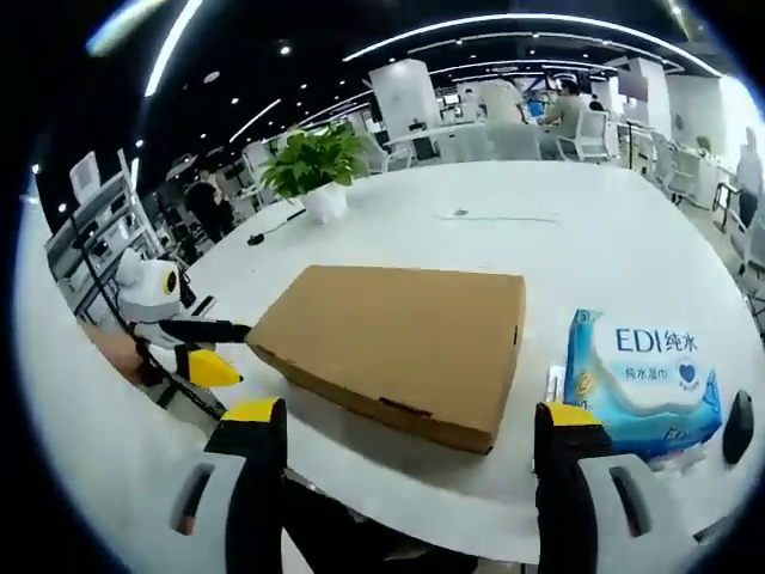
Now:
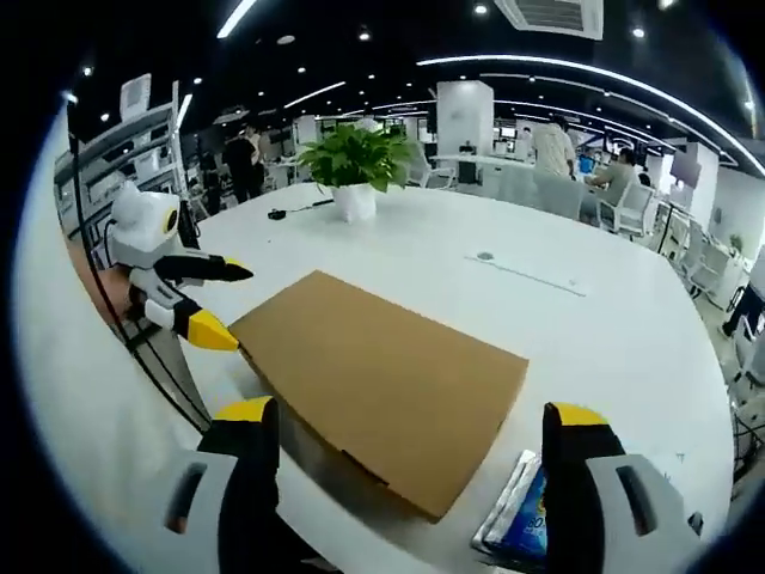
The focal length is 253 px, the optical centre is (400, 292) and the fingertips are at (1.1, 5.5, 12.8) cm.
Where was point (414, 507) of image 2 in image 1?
[462, 435]
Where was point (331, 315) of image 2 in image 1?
[335, 295]
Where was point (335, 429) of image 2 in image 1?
[369, 384]
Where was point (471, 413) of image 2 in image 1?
[485, 332]
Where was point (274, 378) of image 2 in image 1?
[301, 362]
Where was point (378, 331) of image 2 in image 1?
[381, 293]
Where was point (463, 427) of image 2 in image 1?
[481, 346]
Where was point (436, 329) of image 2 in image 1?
[435, 275]
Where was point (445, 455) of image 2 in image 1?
[474, 374]
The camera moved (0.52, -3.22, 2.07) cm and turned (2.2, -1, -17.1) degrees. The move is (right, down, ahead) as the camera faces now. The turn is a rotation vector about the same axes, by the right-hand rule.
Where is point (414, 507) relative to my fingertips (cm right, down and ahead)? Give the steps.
Match in image 1: (462, 435)
Lens distortion: too large to triangulate
Estimated depth ≈ 12.0 cm
Right of the camera ≈ 0.9 cm
Down from the camera ≈ 14.0 cm
Offset = (right, down, depth) − fingertips = (0.9, 14.0, 12.0) − (1.1, 5.5, 12.8) = (-0.2, 8.5, -0.8) cm
Between the fingers? no
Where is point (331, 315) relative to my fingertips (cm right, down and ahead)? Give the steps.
Match in image 1: (335, 295)
Lens distortion: small
With the camera's turn undone = (335, 295) rotated by (-2.2, 1, 17.1) degrees = (340, 286)
Disparity in y = 286 − 315 = -29 px
Pixels from centre = 286 − 292 = -6 px
Depth = (focal length × move down − pixels from centre × move ahead) / disparity = (253 × (-3.22) − (-6) × 2.07) / (-29) = (-814.66 − (-12.42)) / (-29) = -802.24 / (-29) = 27.7 cm
Right of the camera = (x − centre x) × depth / focal length = (331 − 400) × 27.7 / 253 = -7.6 cm
Down from the camera = (y − centre y) × depth / focal length = (315 − 292) × 27.7 / 253 = 2.5 cm
Offset = (right, down, depth) − fingertips = (-7.6, 2.5, 27.7) − (1.1, 5.5, 12.8) = (-8.7, -3.0, 14.9) cm
Between the fingers? no
